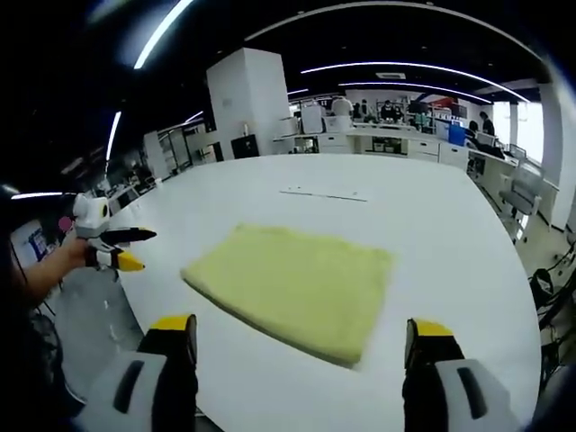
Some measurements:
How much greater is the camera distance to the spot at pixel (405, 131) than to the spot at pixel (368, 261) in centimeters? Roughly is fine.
195 cm.
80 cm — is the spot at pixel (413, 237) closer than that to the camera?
Yes.
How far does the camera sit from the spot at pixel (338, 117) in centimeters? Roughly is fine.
195 cm.
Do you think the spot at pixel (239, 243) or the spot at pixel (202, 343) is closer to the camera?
The spot at pixel (202, 343).
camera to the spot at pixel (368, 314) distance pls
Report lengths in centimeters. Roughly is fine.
23 cm.
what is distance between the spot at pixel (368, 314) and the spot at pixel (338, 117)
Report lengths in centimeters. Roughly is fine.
229 cm.
